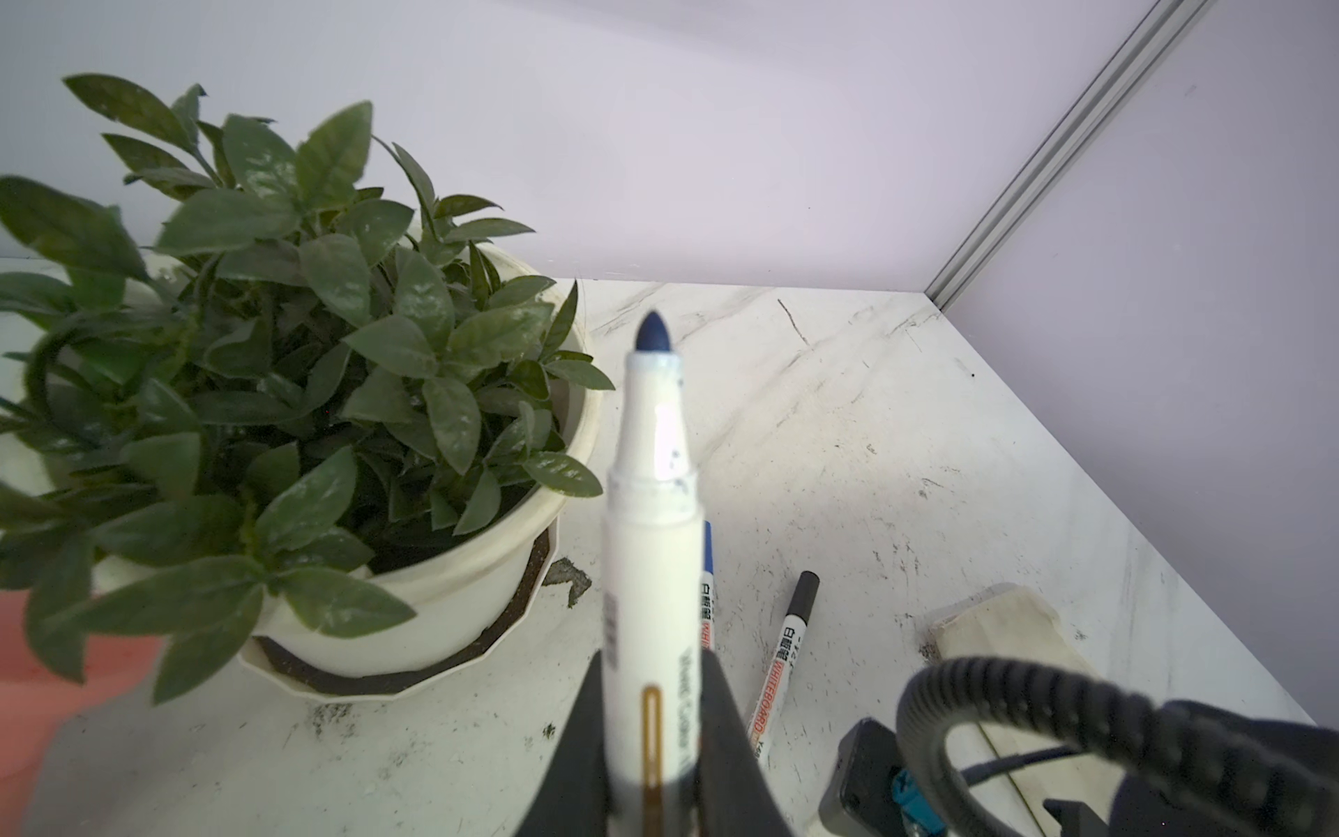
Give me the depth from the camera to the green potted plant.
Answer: It's roughly 152 mm from the lens.
